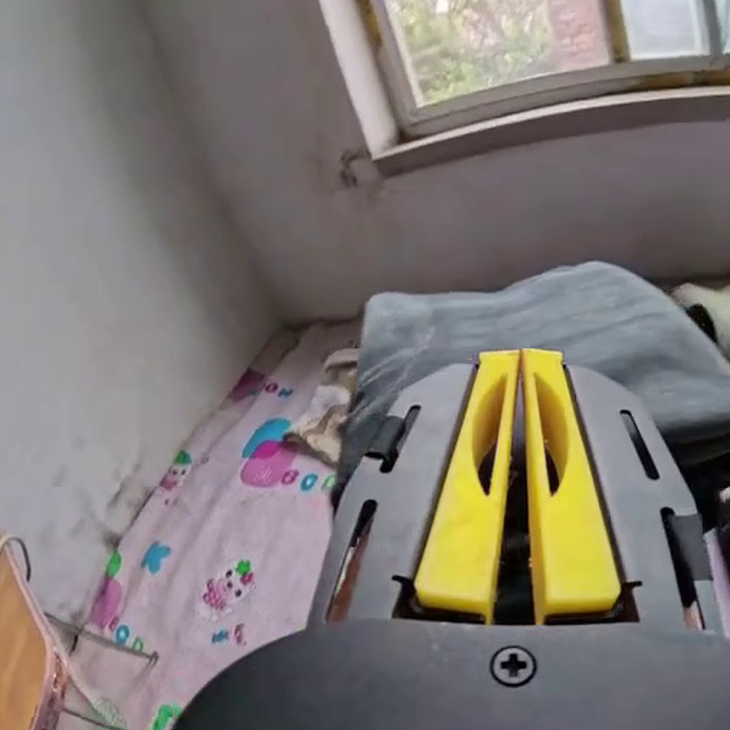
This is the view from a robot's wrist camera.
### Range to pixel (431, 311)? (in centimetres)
Approximately 36.5 centimetres

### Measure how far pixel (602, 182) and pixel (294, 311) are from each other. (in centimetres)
Approximately 100.2 centimetres

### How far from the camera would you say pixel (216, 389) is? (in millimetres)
Approximately 1197 millimetres

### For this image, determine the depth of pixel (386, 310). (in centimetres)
Approximately 38.4 centimetres

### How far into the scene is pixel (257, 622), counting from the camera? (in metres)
Approximately 0.589 metres

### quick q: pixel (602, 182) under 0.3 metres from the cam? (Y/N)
N

